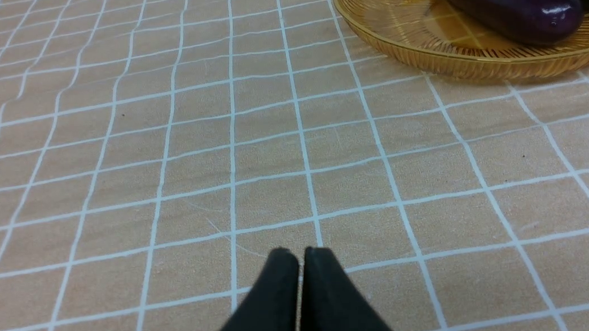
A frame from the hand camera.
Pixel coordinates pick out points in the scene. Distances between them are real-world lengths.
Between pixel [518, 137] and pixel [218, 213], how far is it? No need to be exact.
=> Approx. 18 centimeters
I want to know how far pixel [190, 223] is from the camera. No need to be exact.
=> Approx. 30 centimeters
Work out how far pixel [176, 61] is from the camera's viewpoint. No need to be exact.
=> Approx. 44 centimeters
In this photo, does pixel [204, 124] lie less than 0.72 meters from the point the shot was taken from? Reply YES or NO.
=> YES
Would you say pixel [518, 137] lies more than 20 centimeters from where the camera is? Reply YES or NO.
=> YES
